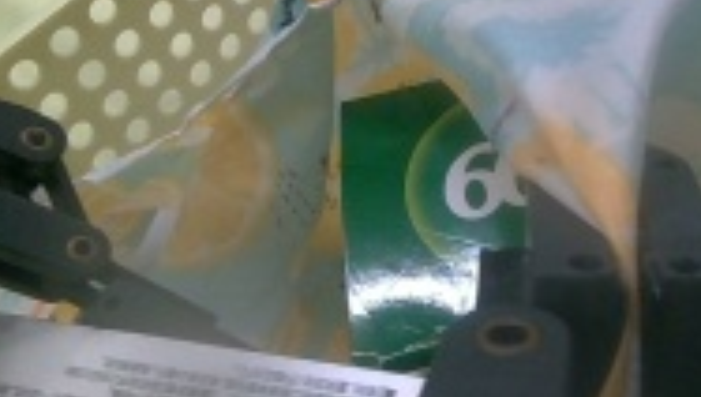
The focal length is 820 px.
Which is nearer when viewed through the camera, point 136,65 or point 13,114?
point 13,114

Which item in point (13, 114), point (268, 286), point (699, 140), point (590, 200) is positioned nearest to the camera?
point (590, 200)

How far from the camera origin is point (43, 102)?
0.893 ft

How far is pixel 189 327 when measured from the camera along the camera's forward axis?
16.7cm

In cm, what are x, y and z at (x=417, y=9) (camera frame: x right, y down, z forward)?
(1.2, -3.4, 14.4)

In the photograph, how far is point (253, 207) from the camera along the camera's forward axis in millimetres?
214

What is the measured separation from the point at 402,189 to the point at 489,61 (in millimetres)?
73

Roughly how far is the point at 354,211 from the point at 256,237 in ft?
0.126

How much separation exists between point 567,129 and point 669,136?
0.033 m

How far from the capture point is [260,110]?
20.7 cm

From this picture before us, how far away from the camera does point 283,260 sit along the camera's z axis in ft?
0.718

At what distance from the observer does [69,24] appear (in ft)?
0.866

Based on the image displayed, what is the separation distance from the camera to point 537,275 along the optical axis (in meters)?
0.079

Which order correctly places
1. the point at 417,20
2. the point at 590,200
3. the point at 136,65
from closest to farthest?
the point at 590,200, the point at 417,20, the point at 136,65

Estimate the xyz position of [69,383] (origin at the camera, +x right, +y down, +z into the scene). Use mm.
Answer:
(-46, 31, 153)

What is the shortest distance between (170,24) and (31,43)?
1.85 inches

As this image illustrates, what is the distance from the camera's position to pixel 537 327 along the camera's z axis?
71 millimetres

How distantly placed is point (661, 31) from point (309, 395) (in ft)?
0.261

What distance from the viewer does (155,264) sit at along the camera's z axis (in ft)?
0.704

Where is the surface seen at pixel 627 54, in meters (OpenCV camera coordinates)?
(0.035, -0.018, 0.098)

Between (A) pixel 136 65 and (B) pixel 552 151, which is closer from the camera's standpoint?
(B) pixel 552 151

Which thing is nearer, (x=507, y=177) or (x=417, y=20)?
(x=417, y=20)

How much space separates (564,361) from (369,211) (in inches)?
4.77
